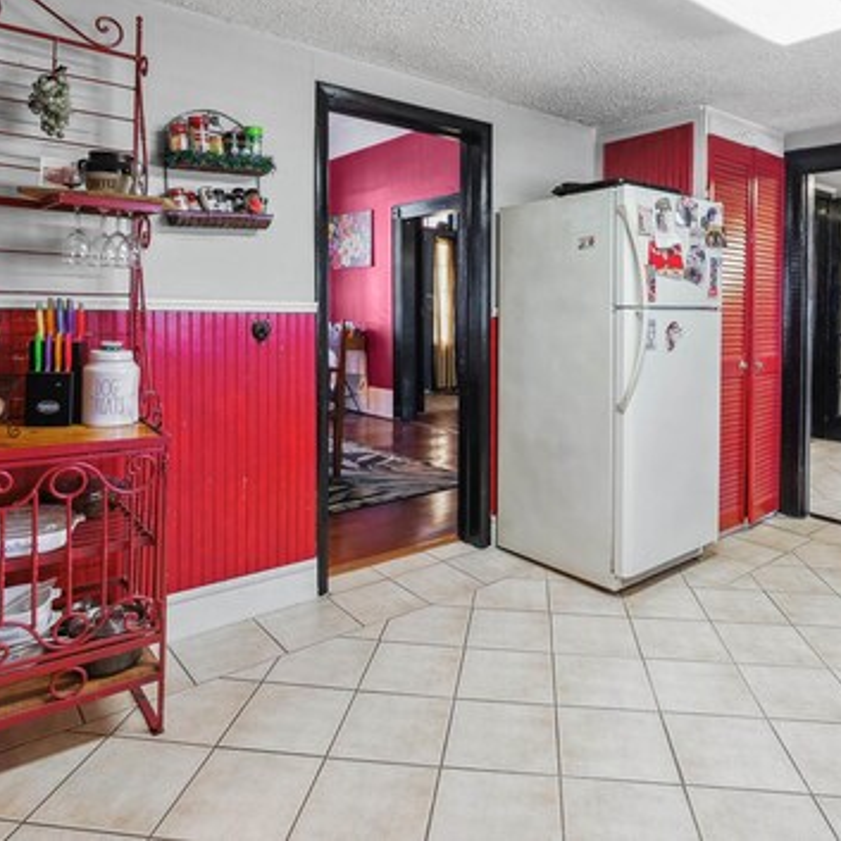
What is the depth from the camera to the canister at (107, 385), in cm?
191.1
